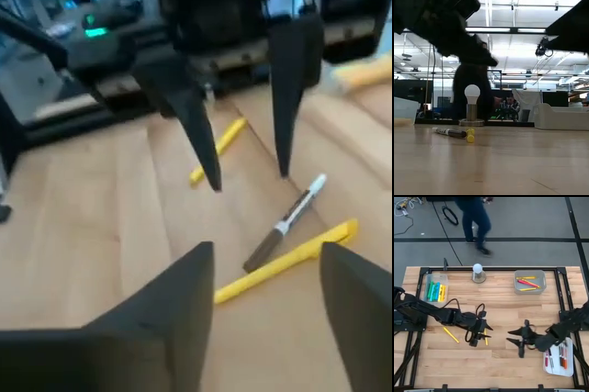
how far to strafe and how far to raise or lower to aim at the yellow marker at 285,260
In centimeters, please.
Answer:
About 2.8 cm to the right and 9.5 cm down.
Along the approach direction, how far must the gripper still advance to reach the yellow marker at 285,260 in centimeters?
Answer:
15.6 cm.
